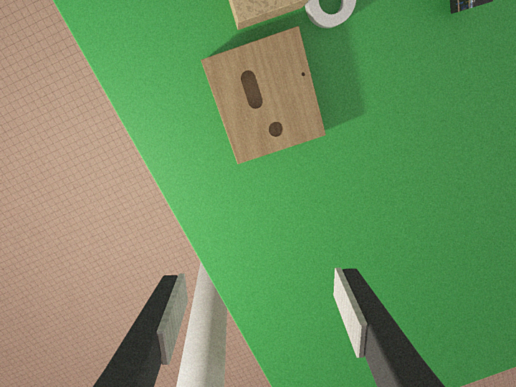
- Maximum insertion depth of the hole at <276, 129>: 1.2 centimeters
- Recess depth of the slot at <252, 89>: 1.5 centimeters
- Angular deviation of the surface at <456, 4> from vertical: 0°
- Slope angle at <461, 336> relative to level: 0°
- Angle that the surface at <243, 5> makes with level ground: 0°
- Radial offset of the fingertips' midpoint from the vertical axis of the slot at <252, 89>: 6.2 centimeters
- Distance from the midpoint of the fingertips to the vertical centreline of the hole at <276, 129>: 4.4 centimeters
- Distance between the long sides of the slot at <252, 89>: 1.9 centimeters
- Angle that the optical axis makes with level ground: 70°
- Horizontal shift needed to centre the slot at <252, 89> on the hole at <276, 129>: 5.6 centimeters
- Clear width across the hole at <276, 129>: 1.9 centimeters
